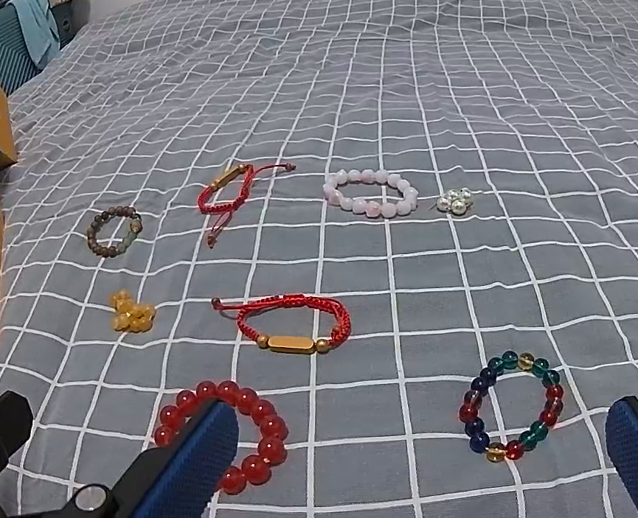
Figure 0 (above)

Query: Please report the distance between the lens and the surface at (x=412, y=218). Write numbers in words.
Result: Fourteen inches
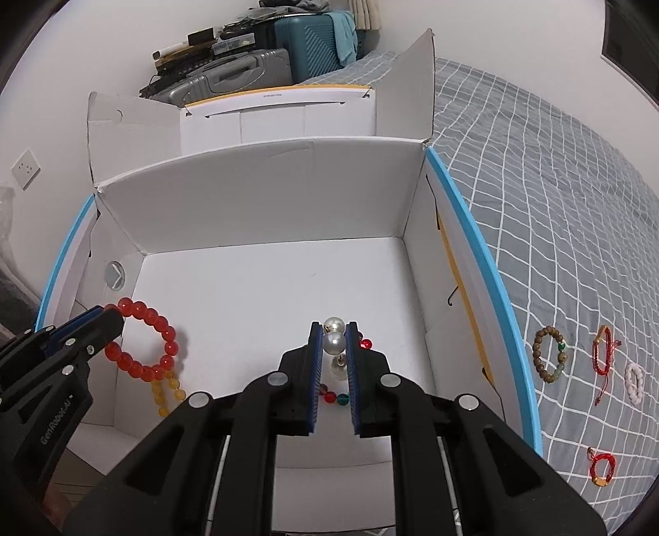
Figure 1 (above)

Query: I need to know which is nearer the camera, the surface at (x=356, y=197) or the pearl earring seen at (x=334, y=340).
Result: The pearl earring seen at (x=334, y=340)
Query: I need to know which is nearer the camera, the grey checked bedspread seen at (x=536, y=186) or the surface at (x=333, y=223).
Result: The surface at (x=333, y=223)
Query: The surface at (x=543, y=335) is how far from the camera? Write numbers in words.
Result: Eight inches
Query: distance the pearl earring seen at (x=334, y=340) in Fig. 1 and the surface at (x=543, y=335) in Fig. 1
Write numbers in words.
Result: Ten inches
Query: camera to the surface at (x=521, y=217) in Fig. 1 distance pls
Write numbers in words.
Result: Twelve inches
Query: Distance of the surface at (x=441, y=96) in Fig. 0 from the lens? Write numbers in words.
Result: Twenty-two inches
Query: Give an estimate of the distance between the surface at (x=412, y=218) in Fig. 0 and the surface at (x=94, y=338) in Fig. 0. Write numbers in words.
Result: Ten inches
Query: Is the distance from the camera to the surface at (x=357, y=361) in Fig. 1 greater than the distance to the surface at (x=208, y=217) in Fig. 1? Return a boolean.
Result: False
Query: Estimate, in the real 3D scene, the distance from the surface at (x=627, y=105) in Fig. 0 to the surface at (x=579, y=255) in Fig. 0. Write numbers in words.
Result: Fifteen inches
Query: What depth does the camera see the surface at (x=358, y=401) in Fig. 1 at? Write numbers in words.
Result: Three inches
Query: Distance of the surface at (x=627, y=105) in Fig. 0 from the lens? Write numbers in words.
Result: Twenty inches
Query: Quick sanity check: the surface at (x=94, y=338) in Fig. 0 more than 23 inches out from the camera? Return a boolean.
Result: False
